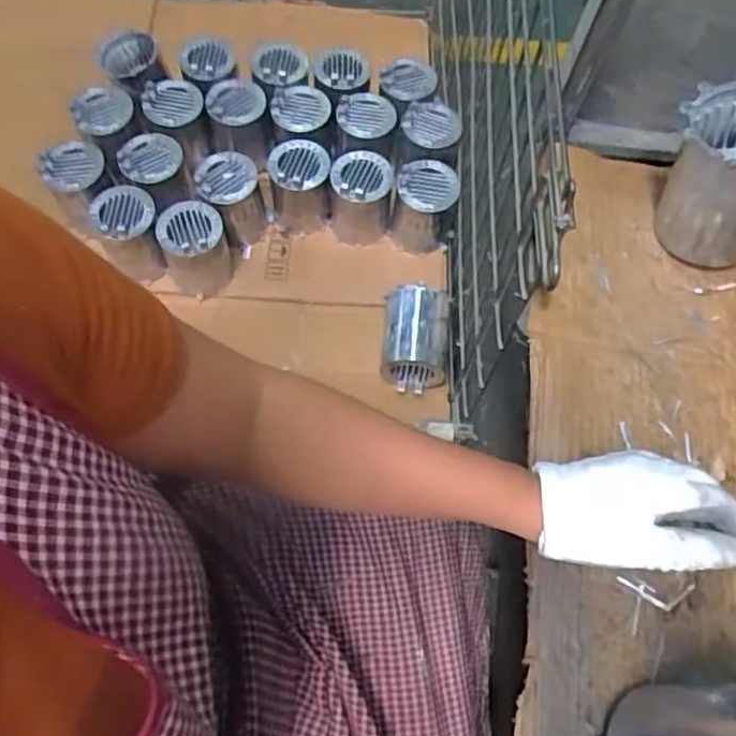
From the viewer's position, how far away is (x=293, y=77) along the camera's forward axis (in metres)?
1.002

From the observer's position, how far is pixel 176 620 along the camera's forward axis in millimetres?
318

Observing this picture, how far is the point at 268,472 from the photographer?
0.441 meters

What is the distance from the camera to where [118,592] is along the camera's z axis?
290mm

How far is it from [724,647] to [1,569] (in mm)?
445

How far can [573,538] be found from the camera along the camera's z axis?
431 mm

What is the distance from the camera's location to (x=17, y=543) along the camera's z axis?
0.251 meters

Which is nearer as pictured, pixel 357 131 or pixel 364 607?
pixel 364 607

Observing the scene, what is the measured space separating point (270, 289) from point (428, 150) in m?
0.305

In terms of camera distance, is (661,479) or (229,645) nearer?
(661,479)

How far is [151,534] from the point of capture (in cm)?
31.2

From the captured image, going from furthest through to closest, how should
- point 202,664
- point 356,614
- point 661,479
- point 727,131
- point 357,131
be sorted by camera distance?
point 357,131
point 356,614
point 727,131
point 661,479
point 202,664

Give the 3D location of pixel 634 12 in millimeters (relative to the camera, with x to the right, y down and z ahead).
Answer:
(212, -283, 539)

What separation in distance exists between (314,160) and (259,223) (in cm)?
12.2

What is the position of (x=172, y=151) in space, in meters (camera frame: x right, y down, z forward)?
(-0.276, -0.305, 0.947)

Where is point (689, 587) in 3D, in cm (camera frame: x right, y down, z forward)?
(22.2, 15.2, 46.6)

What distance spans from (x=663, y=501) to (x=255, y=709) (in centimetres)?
32.5

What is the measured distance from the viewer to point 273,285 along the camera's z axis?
100.8cm

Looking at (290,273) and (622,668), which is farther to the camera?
(290,273)

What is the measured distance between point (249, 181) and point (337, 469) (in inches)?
23.58

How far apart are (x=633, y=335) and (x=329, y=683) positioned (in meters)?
0.380

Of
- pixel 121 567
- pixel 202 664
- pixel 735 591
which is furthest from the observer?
pixel 735 591

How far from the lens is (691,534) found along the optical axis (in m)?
0.408
